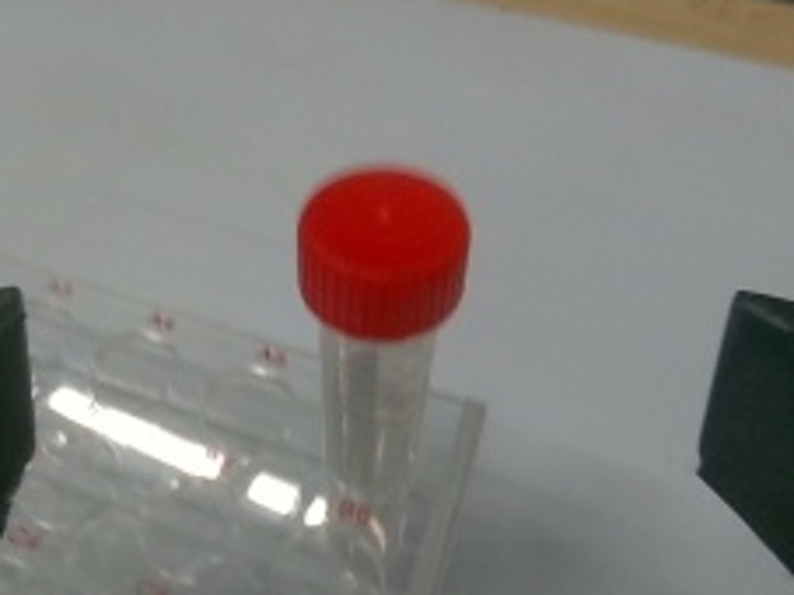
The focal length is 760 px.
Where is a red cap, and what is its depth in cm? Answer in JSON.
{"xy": [386, 225], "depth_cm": 8.9}
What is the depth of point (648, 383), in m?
0.223
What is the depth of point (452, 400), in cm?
21.4
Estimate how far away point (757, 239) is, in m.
0.258
